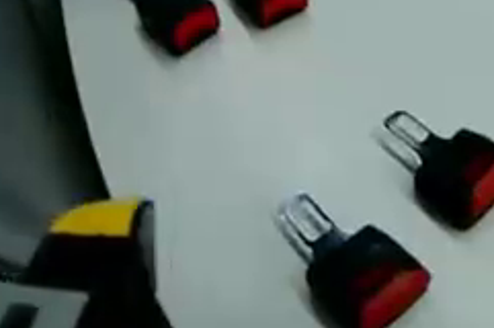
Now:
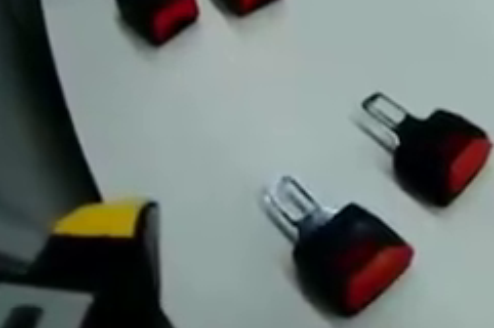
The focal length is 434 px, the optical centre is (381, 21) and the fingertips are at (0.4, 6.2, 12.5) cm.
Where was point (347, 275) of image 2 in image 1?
[362, 298]
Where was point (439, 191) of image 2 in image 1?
[460, 214]
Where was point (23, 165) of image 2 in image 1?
[41, 172]
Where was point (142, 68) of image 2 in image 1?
[162, 79]
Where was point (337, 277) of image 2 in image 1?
[351, 300]
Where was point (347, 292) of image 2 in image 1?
[361, 316]
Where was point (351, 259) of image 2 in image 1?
[366, 282]
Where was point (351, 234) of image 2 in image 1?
[367, 256]
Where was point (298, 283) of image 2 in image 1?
[311, 305]
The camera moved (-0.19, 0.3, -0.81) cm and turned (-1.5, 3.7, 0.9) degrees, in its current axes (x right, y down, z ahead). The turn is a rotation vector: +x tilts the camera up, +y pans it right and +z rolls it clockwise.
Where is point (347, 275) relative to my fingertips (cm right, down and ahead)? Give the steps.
In image 1: (362, 298)
Lens distortion: too large to triangulate
Depth ≈ 18.0 cm
Right of the camera ≈ -1.6 cm
Down from the camera ≈ 12.0 cm
From the fingertips = (right, down, depth) - fingertips = (-1.6, 12.0, 18.0) - (0.4, 6.2, 12.5) = (-2.0, 5.8, 5.5) cm
Between the fingers? no
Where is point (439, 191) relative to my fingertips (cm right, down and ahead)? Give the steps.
In image 1: (460, 214)
Lens distortion: too large to triangulate
Depth ≈ 23.5 cm
Right of the camera ≈ 3.3 cm
Down from the camera ≈ 9.8 cm
From the fingertips = (right, down, depth) - fingertips = (3.3, 9.8, 23.5) - (0.4, 6.2, 12.5) = (2.9, 3.6, 11.0) cm
Between the fingers? no
